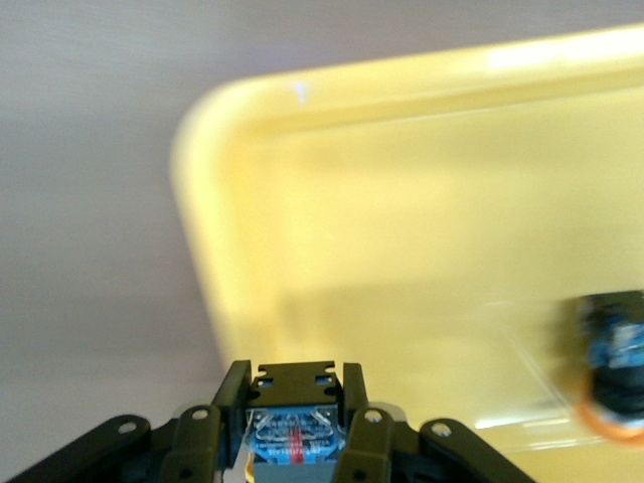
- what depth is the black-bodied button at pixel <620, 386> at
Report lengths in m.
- That's 0.203 m.
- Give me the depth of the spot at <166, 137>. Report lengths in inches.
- The spot at <166, 137> sits about 6.9 in away.
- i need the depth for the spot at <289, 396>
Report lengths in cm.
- Maybe 13.7 cm.
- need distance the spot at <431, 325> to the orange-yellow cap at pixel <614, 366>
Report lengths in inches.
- Just about 3.7 in.
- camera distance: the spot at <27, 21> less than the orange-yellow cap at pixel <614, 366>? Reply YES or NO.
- YES.
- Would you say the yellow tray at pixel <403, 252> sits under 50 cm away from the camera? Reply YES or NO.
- YES.
